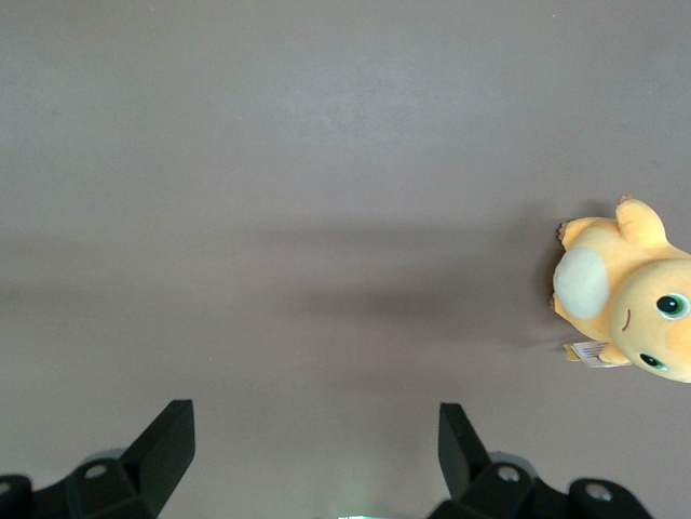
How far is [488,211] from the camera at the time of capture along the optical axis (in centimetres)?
56.1

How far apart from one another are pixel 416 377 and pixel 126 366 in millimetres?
429

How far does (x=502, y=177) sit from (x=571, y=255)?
126mm

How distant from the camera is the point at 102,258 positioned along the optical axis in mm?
592

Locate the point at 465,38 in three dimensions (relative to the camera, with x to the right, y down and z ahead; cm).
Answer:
(13.4, -25.7, 50.8)

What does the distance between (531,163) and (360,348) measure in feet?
1.115

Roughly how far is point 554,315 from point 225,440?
1.733ft

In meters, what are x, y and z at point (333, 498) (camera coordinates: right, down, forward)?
(-0.031, 0.391, 0.694)

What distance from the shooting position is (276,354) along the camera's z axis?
0.625m

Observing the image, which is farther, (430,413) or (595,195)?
(430,413)

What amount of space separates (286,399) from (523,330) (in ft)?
1.180

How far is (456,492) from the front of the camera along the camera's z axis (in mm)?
119

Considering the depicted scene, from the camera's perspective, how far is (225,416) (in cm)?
65.6

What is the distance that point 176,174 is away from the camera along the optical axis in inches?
21.97

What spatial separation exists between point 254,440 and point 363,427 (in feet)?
0.560

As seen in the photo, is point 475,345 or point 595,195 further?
point 475,345

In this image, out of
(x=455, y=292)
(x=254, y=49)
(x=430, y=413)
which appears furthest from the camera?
(x=430, y=413)

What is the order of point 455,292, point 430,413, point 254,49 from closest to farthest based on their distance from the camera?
point 254,49 → point 455,292 → point 430,413

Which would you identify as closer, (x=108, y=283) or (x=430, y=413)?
(x=108, y=283)

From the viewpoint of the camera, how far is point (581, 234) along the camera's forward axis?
0.516 m

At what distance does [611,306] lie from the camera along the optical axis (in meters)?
0.492

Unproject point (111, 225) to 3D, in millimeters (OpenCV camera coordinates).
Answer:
(-323, -41, 578)

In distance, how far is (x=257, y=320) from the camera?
61.3cm
